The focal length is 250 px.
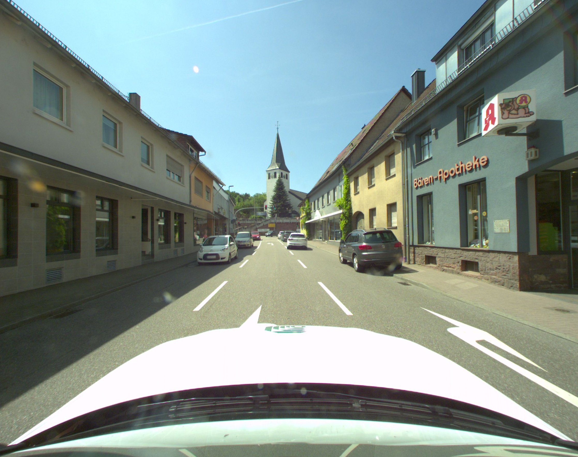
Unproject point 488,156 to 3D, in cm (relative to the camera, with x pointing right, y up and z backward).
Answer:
(574, 204, -743)

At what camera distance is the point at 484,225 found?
8021mm

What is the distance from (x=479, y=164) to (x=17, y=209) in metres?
10.0

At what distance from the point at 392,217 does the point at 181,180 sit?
1348 cm

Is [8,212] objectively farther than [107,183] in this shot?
No

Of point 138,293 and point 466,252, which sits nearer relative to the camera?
point 138,293

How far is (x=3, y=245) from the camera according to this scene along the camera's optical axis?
211 centimetres

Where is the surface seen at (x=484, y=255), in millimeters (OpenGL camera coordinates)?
(5834, -790, -7658)

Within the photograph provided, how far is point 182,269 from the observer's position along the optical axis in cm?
1120

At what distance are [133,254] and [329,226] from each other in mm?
20469

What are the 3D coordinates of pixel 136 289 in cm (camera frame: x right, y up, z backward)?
(-445, -174, -714)

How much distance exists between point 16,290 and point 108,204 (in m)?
9.12

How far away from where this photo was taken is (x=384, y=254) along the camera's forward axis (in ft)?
31.3

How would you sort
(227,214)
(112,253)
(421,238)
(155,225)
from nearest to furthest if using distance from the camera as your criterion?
(112,253) < (421,238) < (155,225) < (227,214)

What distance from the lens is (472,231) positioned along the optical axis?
28.3ft

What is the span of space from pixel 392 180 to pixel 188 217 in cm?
1313

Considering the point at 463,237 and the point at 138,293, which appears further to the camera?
the point at 463,237

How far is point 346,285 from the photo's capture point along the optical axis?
7308 millimetres

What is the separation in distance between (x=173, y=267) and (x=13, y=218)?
961 centimetres

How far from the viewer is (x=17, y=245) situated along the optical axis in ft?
7.34

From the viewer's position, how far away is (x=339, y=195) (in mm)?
23652

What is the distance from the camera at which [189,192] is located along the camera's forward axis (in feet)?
57.8

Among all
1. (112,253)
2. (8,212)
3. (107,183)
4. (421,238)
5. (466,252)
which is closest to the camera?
(8,212)
